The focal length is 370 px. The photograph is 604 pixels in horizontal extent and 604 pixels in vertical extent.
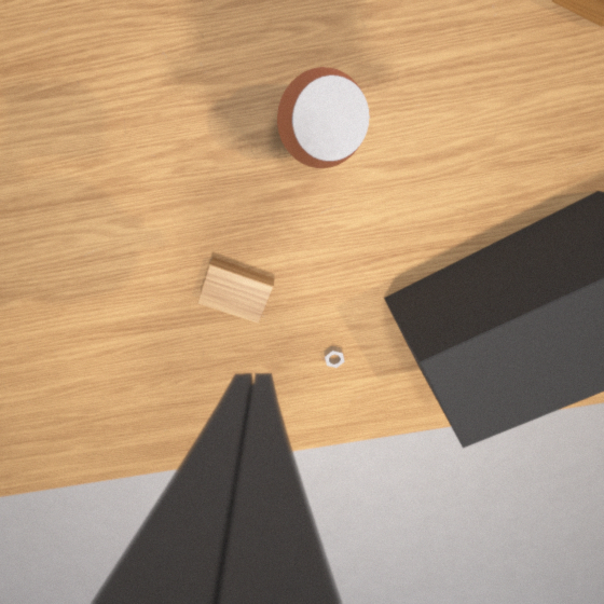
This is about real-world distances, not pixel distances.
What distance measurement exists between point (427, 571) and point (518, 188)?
192.8 centimetres

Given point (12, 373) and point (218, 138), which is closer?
point (218, 138)

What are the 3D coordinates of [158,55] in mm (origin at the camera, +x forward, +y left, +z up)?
(233, 90, 155)

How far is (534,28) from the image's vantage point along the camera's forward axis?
0.23 m

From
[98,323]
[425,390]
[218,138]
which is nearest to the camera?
[218,138]

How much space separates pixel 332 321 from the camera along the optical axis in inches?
12.67

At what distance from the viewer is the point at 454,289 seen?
27.1cm

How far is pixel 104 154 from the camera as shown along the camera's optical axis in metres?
0.26

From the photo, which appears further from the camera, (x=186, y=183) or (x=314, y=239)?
(x=314, y=239)

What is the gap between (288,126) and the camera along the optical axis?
0.548 feet

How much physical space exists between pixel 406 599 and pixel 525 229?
2090mm

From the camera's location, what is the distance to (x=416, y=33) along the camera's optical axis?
0.23 meters

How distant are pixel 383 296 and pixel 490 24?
19.4cm

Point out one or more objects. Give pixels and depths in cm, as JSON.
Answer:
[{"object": "bottle", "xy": [323, 118], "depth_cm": 14.5}, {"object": "nut", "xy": [333, 352], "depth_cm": 32.5}, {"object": "box", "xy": [512, 324], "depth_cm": 21.9}, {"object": "block", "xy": [235, 290], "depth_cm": 28.6}]

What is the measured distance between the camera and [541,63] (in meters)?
0.24

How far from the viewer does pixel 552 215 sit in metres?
0.28

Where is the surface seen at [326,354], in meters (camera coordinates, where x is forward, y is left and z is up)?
(0.329, -0.021, -0.046)

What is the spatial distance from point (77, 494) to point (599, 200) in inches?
66.42
